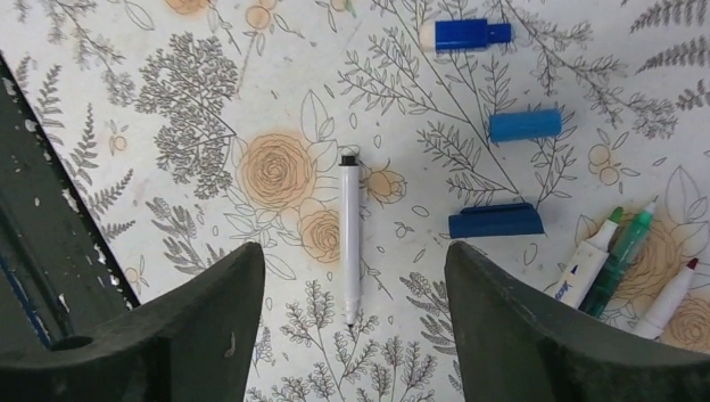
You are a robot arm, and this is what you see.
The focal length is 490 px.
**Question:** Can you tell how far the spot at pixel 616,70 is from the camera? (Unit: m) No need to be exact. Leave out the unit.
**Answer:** 0.22

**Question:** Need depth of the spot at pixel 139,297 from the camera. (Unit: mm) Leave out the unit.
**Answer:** 274

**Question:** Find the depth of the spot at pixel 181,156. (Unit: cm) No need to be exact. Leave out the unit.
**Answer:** 26

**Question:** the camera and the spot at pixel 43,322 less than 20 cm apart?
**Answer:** No.

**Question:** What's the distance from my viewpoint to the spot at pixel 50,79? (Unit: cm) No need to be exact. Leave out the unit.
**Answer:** 27

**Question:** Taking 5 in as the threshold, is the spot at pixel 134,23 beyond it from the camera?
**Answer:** Yes.

